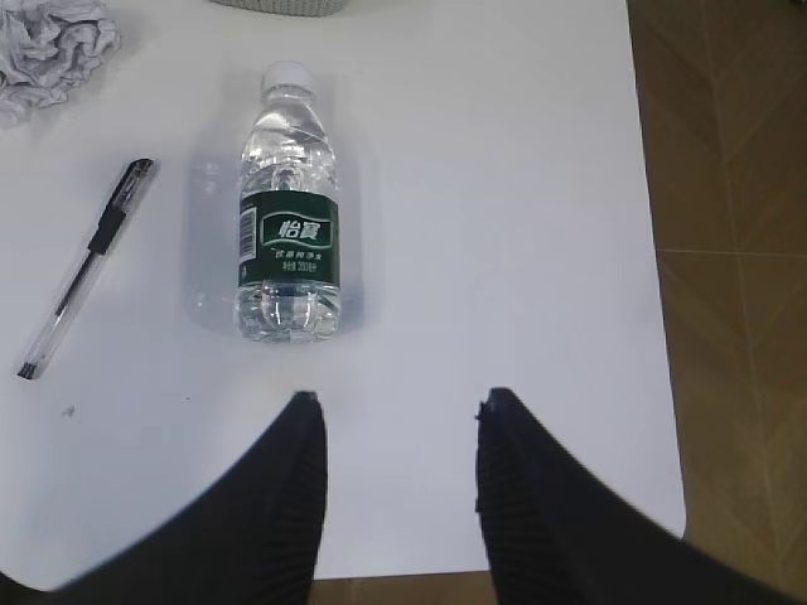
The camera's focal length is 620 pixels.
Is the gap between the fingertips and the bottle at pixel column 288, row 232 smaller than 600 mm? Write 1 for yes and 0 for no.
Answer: 1
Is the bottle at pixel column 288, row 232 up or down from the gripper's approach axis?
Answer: down
